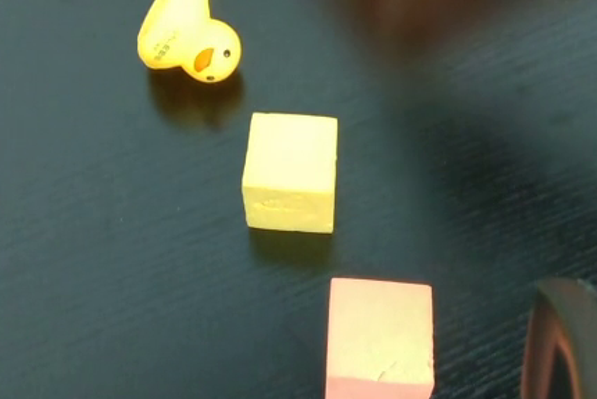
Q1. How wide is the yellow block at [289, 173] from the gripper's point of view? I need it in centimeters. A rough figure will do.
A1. 4 cm.

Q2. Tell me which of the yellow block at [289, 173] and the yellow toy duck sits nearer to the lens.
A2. The yellow block.

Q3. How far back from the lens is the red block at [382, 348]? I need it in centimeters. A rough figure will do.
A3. 30 cm.

